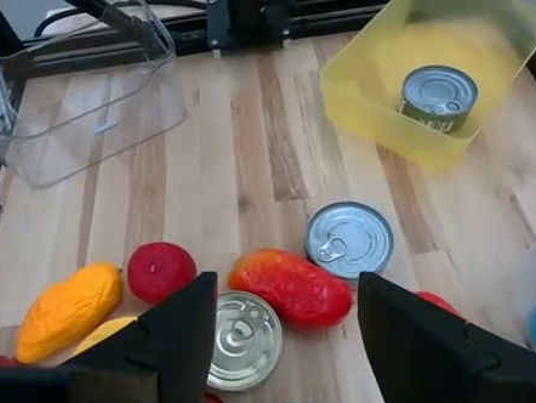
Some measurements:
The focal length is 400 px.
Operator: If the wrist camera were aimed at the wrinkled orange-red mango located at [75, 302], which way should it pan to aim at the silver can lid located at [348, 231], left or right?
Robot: right
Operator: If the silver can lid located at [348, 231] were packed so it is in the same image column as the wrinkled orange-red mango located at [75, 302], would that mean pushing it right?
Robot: no
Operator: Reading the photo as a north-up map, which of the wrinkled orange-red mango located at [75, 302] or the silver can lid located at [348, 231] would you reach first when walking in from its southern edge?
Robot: the wrinkled orange-red mango
